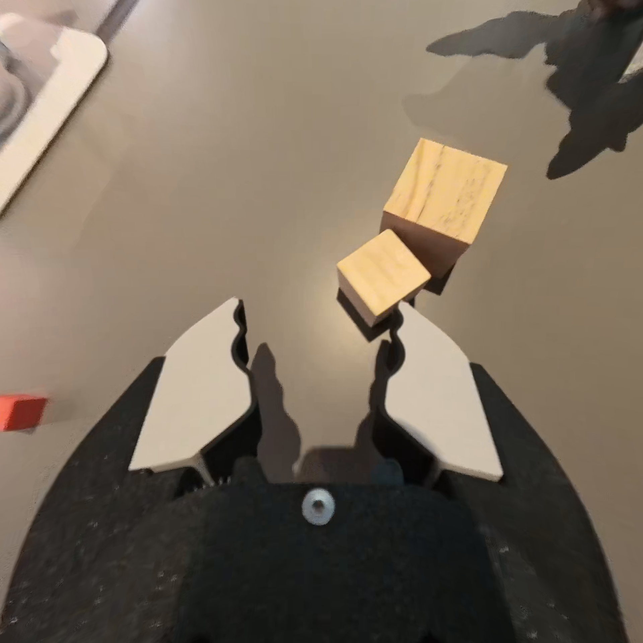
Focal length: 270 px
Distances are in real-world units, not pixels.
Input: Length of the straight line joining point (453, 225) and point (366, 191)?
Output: 89 millimeters
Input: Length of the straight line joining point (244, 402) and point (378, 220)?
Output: 174 millimeters
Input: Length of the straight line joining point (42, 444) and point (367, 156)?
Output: 323 millimeters
